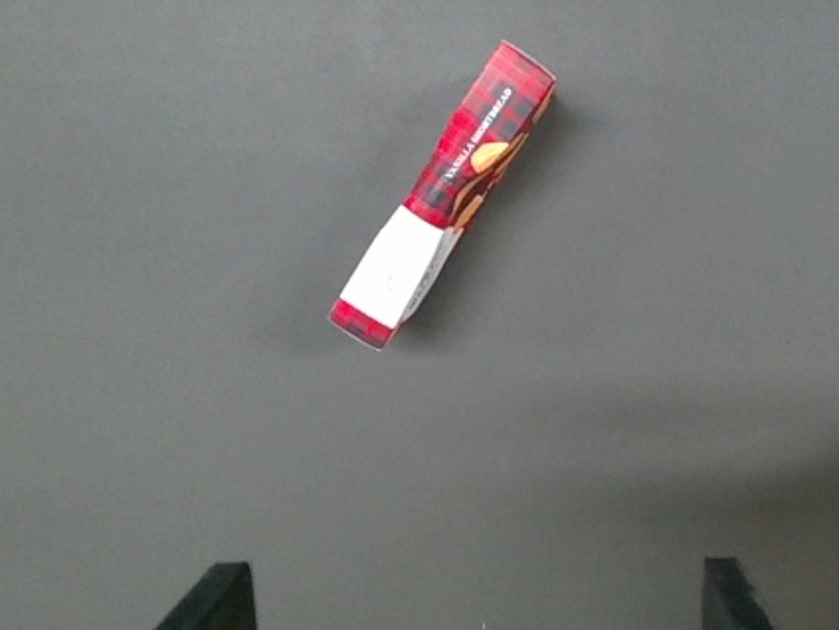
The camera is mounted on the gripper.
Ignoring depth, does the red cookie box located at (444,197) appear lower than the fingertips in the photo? no
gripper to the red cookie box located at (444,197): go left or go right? left
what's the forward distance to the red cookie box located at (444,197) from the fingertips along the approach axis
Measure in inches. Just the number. 13.1
